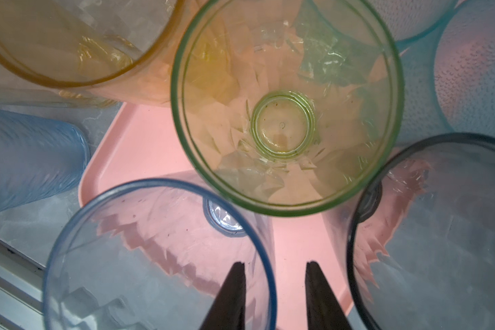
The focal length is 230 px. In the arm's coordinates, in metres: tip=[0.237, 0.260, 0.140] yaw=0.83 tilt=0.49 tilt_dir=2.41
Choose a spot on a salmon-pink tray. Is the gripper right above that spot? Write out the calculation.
Salmon-pink tray: at (140, 151)
Where the gripper would land: (281, 275)
Gap right in the picture ≈ -0.137 m
Gap up in the picture ≈ 0.046 m
Picture right, in the arm's axes = (cos(yaw), sin(yaw)) = (cos(0.83), sin(0.83)) = (0.675, 0.738)
Picture up, in the arm's axes = (-sin(yaw), cos(yaw)) = (-0.738, 0.675)
Move = gap right · picture right + gap up · picture up = -0.137 · (0.675, 0.738) + 0.046 · (-0.738, 0.675) = (-0.126, -0.070) m
New position = tip + move = (0.237, 0.260) + (-0.126, -0.070) = (0.111, 0.190) m
Distance to move = √((-0.126)² + (-0.070)²) = 0.144 m
Lined up (within 0.02 m)? 0.144 ≥ 0.02, so no
